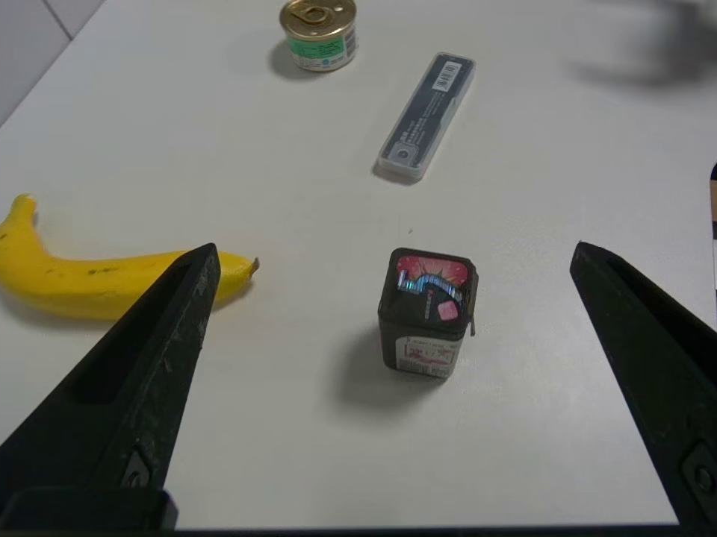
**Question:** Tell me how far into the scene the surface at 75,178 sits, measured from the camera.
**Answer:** Close to 39.3 centimeters.

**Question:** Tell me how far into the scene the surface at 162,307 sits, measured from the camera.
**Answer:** Close to 9.5 centimeters.

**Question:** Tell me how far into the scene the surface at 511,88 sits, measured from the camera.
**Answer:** Close to 39.3 centimeters.

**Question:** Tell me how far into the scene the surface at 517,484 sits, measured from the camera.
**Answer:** Close to 25.5 centimeters.

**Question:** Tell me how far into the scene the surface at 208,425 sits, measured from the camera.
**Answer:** Close to 28.7 centimeters.

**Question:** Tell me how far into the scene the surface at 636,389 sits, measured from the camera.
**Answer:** Close to 9.6 centimeters.

